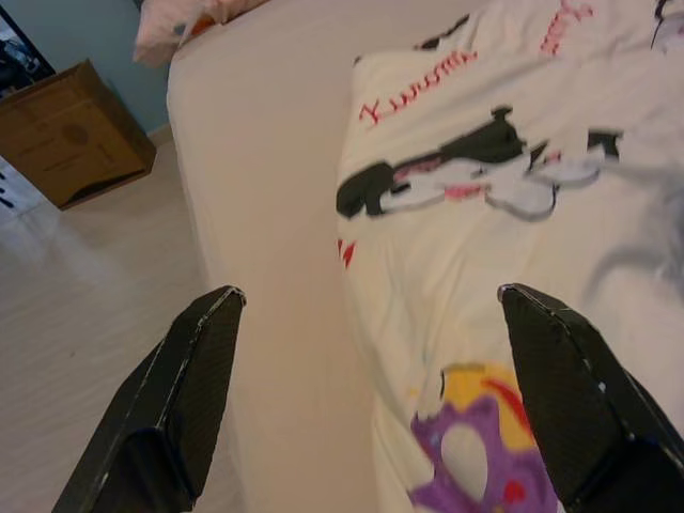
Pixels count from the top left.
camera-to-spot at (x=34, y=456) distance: 98.2 centimeters
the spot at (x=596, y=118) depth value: 36.3 centimeters
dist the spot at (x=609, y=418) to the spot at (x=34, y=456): 127.7 centimeters
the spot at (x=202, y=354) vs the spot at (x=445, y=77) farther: the spot at (x=445, y=77)
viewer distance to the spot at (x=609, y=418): 6.8 centimeters
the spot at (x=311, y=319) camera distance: 44.3 centimeters
